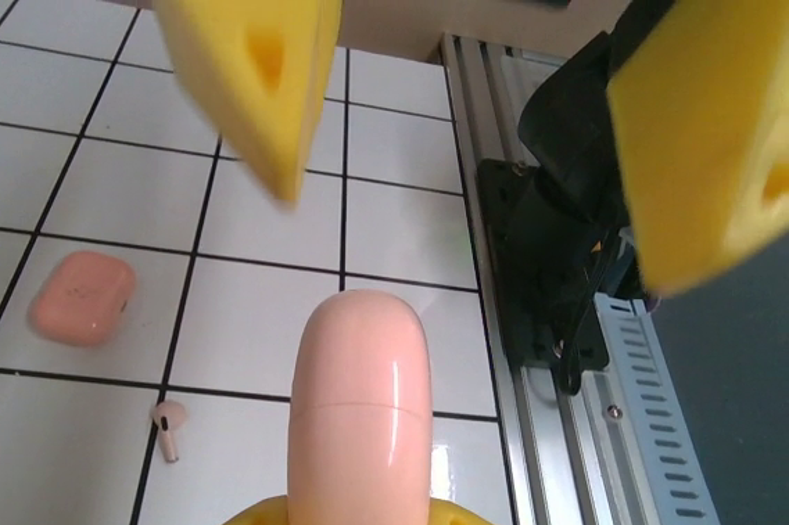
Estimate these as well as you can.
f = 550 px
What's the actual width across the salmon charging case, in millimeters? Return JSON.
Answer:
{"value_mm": 46}
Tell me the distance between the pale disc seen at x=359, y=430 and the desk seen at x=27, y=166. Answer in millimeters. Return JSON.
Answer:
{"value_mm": 402}
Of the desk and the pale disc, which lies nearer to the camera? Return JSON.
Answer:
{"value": "pale disc"}
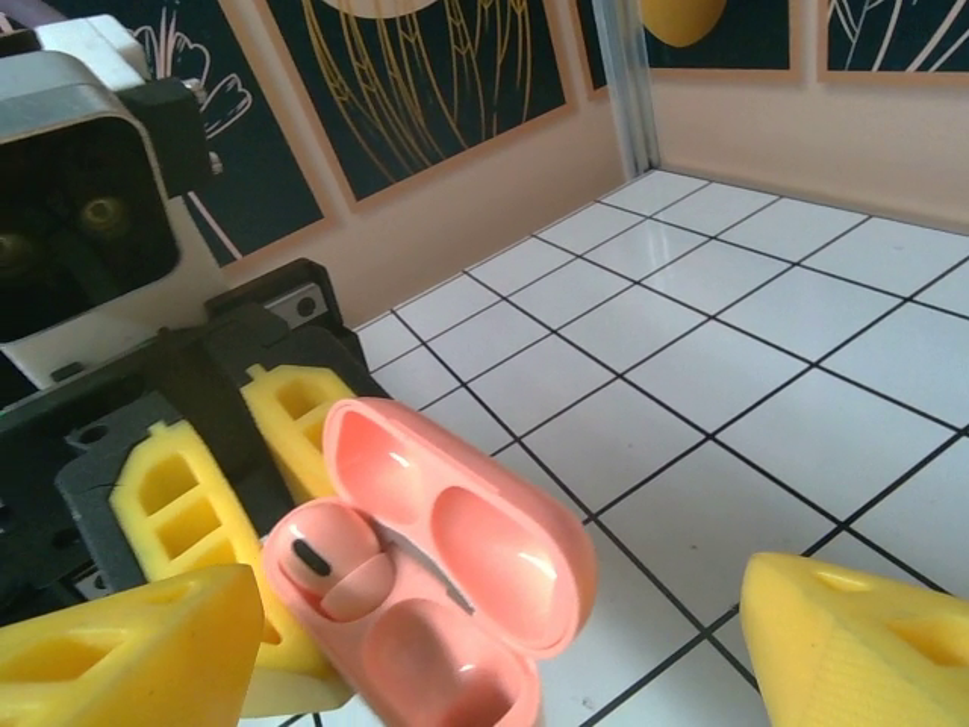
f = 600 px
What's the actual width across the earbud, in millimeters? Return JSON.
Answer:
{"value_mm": 15}
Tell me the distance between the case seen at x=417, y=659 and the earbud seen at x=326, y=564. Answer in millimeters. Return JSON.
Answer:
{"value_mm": 22}
